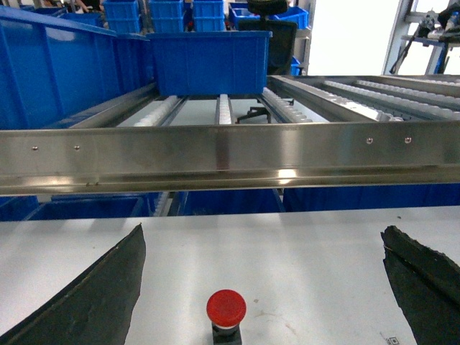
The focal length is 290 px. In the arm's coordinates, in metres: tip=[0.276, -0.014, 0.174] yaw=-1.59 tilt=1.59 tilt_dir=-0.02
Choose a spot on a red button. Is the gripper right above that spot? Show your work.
Red button: at (226, 308)
Going straight down, the gripper lands: below the picture
Error right in the picture ≈ -0.020 m
Error up in the picture ≈ 0.101 m
Picture right, in the arm's axes = (cos(yaw), sin(yaw)) = (cos(-1.59), sin(-1.59)) = (-0.019, -1.000)
Picture up, in the arm's axes = (-sin(yaw), cos(yaw)) = (1.000, -0.019)
Move = error right · picture right + error up · picture up = -0.020 · (-0.019, -1.000) + 0.101 · (1.000, -0.019) = (0.101, 0.018) m
Target = tip + move = (0.276, -0.014) + (0.101, 0.018) = (0.377, 0.004) m
Distance to move = √(0.101² + 0.018²) = 0.103 m
Lined up (within 0.02 m)? 0.103 ≥ 0.02, so no
